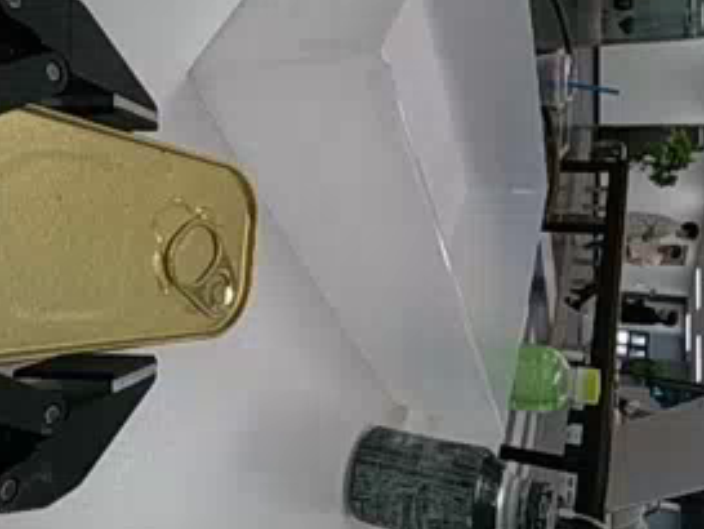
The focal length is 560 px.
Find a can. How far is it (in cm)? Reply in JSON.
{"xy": [88, 225], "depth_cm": 13.3}
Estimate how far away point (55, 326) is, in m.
0.126
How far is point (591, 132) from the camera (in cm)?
911.2
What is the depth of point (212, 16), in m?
0.241
